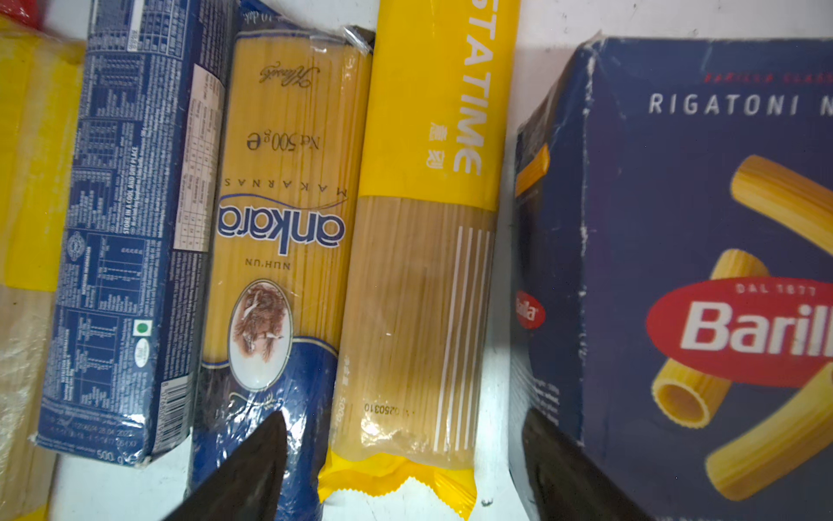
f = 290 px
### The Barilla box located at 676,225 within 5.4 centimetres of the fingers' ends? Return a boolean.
false

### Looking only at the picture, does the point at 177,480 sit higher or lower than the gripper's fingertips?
lower

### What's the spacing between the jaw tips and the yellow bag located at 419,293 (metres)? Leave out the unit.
0.069

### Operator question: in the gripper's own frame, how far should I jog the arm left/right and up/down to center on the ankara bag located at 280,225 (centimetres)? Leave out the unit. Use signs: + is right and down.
[-6.4, -3.0]

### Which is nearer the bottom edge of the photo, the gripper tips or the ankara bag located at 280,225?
the gripper tips

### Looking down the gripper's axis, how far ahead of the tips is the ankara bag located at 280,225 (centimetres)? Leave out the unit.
9.2

